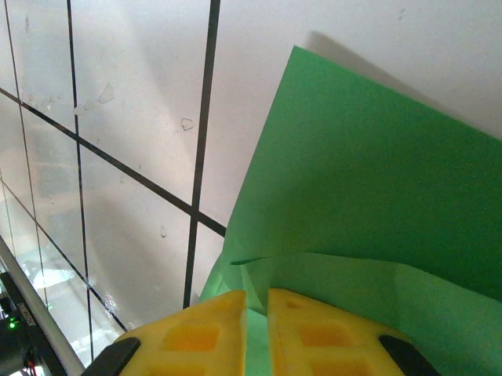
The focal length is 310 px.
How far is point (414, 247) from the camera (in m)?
0.06
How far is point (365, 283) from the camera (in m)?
0.07
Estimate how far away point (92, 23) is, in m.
0.13
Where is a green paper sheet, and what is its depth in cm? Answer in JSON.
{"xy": [361, 174], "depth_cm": 6.6}
